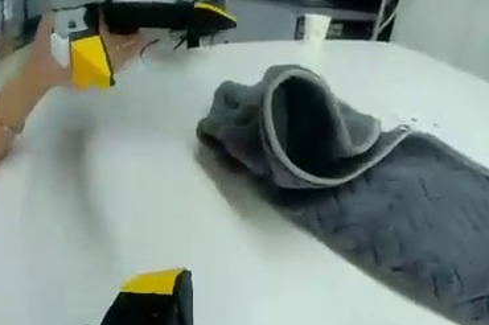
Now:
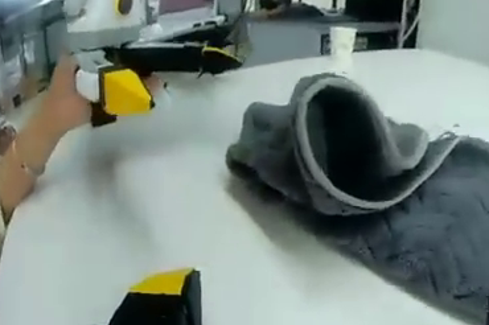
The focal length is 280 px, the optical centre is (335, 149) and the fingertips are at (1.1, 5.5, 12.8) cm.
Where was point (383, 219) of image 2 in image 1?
[333, 195]
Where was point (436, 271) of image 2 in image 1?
[378, 244]
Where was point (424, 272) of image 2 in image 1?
[367, 245]
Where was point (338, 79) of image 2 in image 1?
[303, 71]
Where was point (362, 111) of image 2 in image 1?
[321, 100]
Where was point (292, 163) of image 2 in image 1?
[257, 139]
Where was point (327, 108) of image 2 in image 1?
[290, 95]
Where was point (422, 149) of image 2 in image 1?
[374, 138]
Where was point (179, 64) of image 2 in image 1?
[166, 21]
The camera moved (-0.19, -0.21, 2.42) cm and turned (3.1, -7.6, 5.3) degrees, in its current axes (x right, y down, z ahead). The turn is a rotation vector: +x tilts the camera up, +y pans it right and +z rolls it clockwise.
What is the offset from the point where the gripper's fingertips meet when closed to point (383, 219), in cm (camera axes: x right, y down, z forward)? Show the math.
Match in image 1: (333, 195)
Lens distortion: too large to triangulate
Depth ~ 18.5 cm
Right of the camera ~ 3.3 cm
Down from the camera ~ 4.8 cm
Offset = (right, down, depth) - fingertips = (3.3, 4.8, 18.5) - (1.1, 5.5, 12.8) = (2.2, -0.7, 5.7) cm
Between the fingers? no
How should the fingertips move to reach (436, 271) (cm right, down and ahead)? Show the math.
Match in image 1: (378, 244)
Lens distortion: too large to triangulate
Depth ~ 15.4 cm
Right of the camera ~ 6.3 cm
Down from the camera ~ 7.6 cm
Offset = (right, down, depth) - fingertips = (6.3, 7.6, 15.4) - (1.1, 5.5, 12.8) = (5.2, 2.1, 2.6) cm
Between the fingers? no
